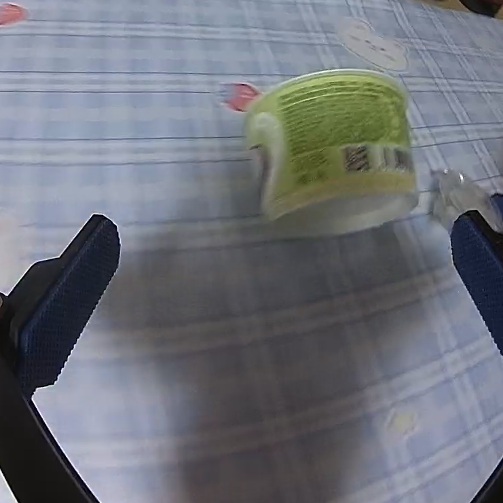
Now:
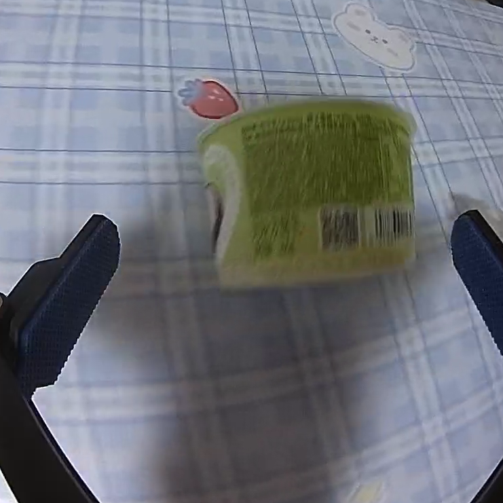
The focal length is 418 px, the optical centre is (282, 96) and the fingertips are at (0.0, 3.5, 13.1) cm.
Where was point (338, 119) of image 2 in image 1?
[349, 84]
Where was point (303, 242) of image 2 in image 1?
[331, 170]
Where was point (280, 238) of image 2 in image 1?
[314, 169]
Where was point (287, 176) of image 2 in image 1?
[316, 125]
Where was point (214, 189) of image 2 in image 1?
[260, 149]
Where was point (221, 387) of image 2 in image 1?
[270, 321]
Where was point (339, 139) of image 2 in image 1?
[351, 98]
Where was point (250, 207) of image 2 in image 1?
[290, 151]
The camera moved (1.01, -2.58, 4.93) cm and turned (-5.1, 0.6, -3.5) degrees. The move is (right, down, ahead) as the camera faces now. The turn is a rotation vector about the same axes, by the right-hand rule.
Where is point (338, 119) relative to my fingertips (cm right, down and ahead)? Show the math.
Same point in image 1: (349, 84)
Lens distortion: small
Corrected for the turn = (349, 84) rotated by (5.1, -0.6, 3.5) degrees = (347, 51)
Disparity in y = 51 - 119 = -68 px
Pixels from centre = 51 - 96 = -45 px
Depth = (focal length × move down - pixels from centre × move ahead) / disparity = (418 × (-2.58) - (-45) × 4.93) / (-68) = (-1078.44 - (-221.85)) / (-68) = -856.59 / (-68) = 12.6 cm
Right of the camera = (x - centre x) × depth / focal length = (338 - 282) × 12.6 / 418 = 1.7 cm
Down from the camera = (y - centre y) × depth / focal length = (119 - 96) × 12.6 / 418 = 0.7 cm
Offset = (right, down, depth) - fingertips = (1.7, 0.7, 12.6) - (0.0, 3.5, 13.1) = (1.7, -2.8, -0.5) cm
Between the fingers? no
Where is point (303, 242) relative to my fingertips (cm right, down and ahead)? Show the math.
Same point in image 1: (331, 170)
Lens distortion: small
Corrected for the turn = (331, 170) rotated by (5.1, -0.6, 3.5) degrees = (323, 135)
Disparity in y = 135 - 242 = -107 px
Pixels from centre = 135 - 96 = 39 px
Depth = (focal length × move down - pixels from centre × move ahead) / disparity = (418 × (-2.58) - 39 × 4.93) / (-107) = (-1078.44 - 192.27) / (-107) = -1270.71 / (-107) = 11.9 cm
Right of the camera ≈ 0.6 cm
Down from the camera ≈ 4.4 cm
Offset = (right, down, depth) - fingertips = (0.6, 4.4, 11.9) - (0.0, 3.5, 13.1) = (0.6, 0.9, -1.2) cm
Between the fingers? yes
